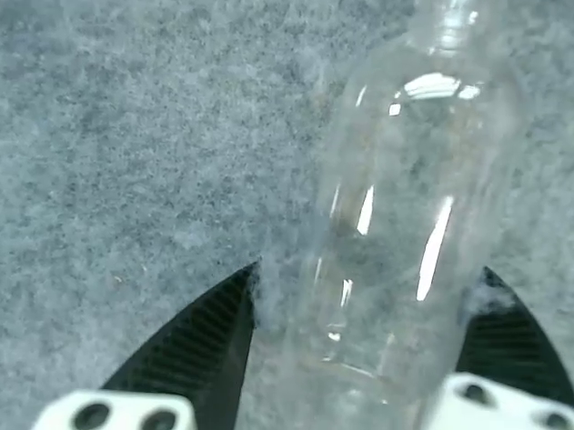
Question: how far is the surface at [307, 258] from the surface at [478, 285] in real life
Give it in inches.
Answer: 1.9 inches

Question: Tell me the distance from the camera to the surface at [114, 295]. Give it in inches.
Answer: 5.2 inches

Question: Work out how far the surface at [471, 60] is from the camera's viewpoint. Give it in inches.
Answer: 4.3 inches

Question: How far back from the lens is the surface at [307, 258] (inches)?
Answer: 4.8 inches

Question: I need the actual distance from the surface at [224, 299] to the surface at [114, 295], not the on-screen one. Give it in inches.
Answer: 1.7 inches

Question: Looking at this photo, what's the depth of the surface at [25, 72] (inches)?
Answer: 4.9 inches

